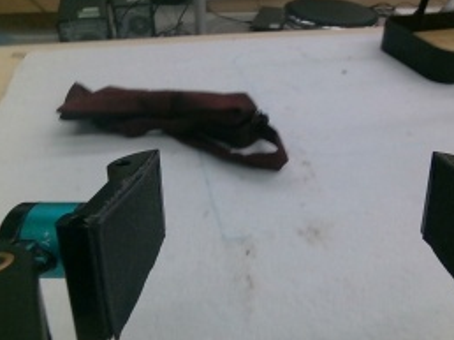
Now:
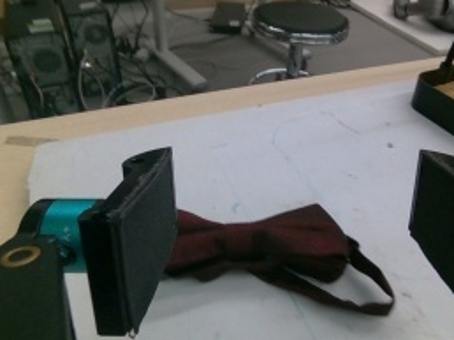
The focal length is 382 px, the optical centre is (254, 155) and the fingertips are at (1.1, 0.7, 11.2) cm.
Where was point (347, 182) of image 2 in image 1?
[289, 91]
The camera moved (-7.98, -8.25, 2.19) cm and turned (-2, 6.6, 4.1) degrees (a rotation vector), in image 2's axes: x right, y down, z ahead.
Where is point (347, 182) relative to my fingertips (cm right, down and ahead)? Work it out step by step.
In image 1: (289, 91)
Lens distortion: small
With the camera's turn undone = (289, 91) rotated by (2, -6.6, -4.1) degrees = (240, 77)
Disparity in x = 240 - 347 = -107 px
Pixels from centre = 240 - 254 = -14 px
Depth = (focal length * move right - pixels from centre * move ahead) / disparity = (382 * (-7.98) - (-14) * 2.19) / (-107) = (-3048.36 - (-30.66)) / (-107) = -3017.7 / (-107) = 28.2 cm
Right of the camera = (x - centre x) * depth / focal length = (347 - 254) * 28.2 / 382 = 6.9 cm
Down from the camera = (y - centre y) * depth / focal length = (182 - 155) * 28.2 / 382 = 2.0 cm
Offset = (right, down, depth) - fingertips = (6.9, 2.0, 28.2) - (1.1, 0.7, 11.2) = (5.8, 1.3, 17.0) cm
Is that point where the fingertips would close? no
